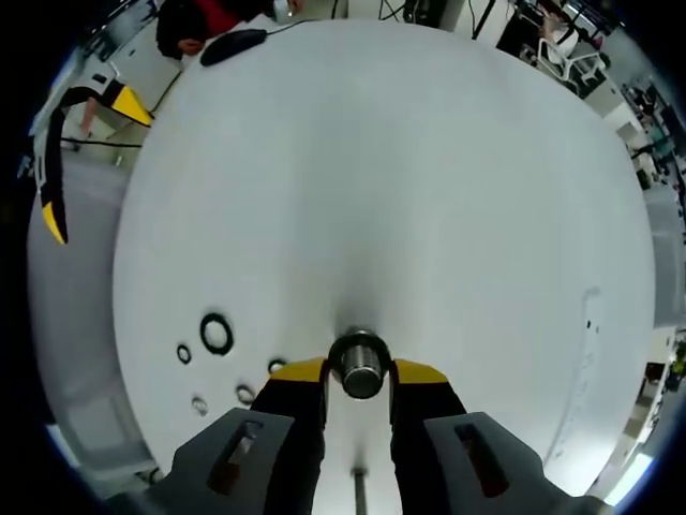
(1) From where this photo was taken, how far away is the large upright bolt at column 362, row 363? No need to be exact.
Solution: 10 cm
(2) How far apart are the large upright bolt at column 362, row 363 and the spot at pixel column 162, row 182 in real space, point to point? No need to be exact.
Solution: 26 cm
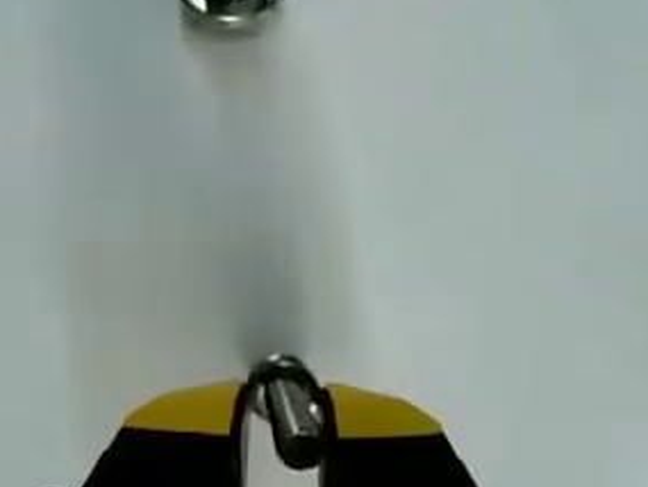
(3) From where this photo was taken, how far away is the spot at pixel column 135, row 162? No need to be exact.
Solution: 14 cm
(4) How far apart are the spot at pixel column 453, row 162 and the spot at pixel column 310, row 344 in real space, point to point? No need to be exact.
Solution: 8 cm
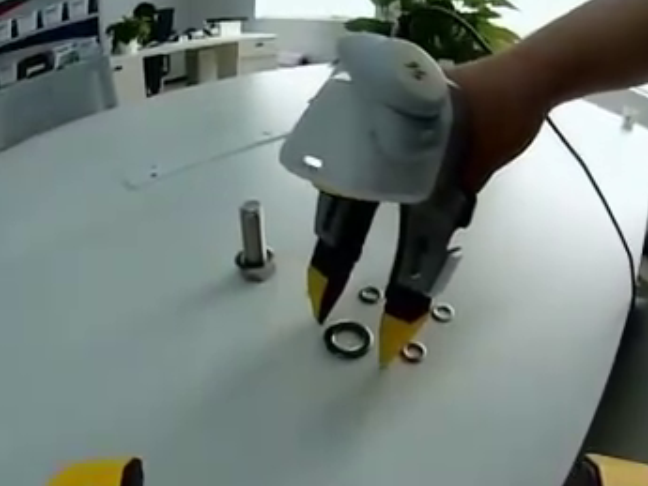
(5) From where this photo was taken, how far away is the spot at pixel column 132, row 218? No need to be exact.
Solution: 43 cm
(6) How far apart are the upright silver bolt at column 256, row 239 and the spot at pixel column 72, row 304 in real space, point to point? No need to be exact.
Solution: 18 cm
